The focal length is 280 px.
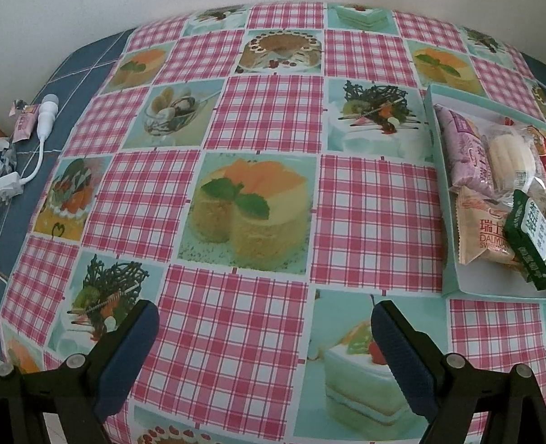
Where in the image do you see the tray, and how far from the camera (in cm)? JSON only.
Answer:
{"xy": [451, 231], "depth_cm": 18.4}

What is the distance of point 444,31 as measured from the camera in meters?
0.326

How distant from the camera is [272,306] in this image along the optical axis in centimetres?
20.9

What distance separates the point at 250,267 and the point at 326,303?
6.8 cm

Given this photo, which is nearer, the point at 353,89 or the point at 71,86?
the point at 353,89

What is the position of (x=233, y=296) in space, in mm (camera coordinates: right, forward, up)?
(-32, 216, -60)

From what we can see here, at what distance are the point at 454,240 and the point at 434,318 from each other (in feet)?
0.214

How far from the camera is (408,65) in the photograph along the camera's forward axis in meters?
0.307

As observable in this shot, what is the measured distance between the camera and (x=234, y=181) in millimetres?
260

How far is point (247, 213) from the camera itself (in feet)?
0.805

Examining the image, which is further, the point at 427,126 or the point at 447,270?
the point at 427,126

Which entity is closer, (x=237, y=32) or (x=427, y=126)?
(x=427, y=126)

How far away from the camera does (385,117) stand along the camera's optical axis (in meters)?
0.273

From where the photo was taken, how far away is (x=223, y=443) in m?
0.160

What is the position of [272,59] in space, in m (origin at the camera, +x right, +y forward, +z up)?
(0.001, 0.334, 0.221)

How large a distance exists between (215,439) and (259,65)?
41.2 centimetres

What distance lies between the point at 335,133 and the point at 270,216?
4.46 inches

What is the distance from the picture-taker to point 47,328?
207 millimetres
